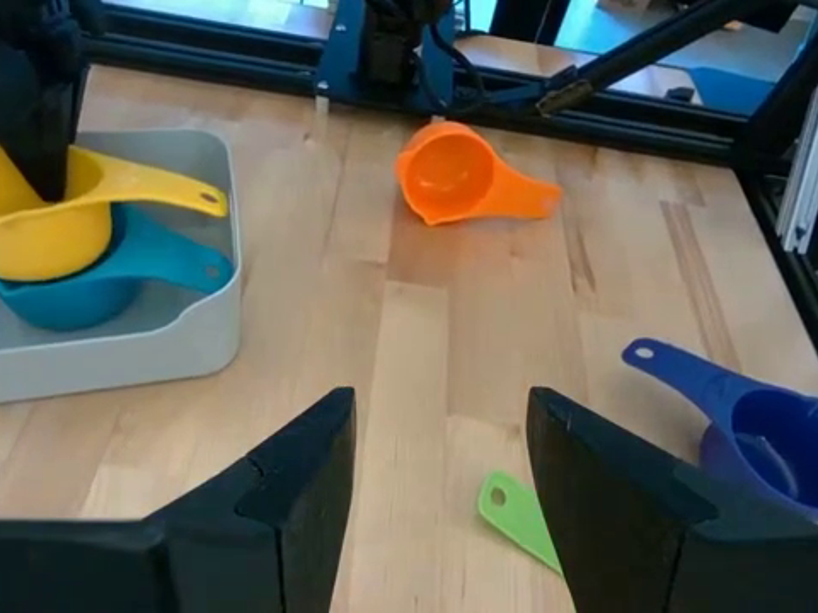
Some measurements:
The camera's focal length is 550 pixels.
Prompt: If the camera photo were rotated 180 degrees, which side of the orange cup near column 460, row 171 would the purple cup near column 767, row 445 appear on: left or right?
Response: left

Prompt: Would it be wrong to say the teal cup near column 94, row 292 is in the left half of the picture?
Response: no

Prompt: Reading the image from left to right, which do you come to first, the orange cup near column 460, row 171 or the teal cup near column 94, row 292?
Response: the teal cup

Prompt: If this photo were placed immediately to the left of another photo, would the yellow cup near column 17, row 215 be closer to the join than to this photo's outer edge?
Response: no

